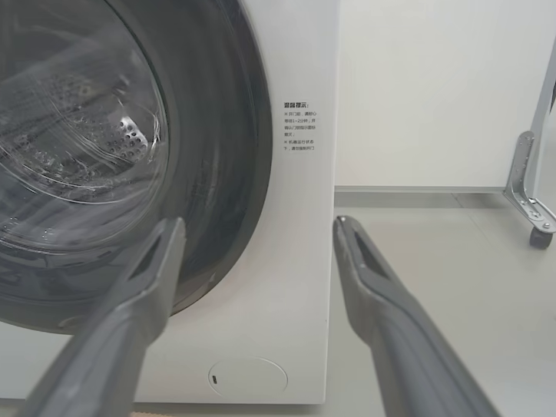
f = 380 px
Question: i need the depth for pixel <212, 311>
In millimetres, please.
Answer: 471

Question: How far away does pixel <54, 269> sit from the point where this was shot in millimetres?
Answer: 431

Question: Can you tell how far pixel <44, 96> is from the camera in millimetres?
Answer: 402

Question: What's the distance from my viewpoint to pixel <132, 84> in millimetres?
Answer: 379

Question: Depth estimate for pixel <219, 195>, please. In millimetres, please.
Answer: 357

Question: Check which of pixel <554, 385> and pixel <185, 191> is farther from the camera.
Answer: pixel <554, 385>

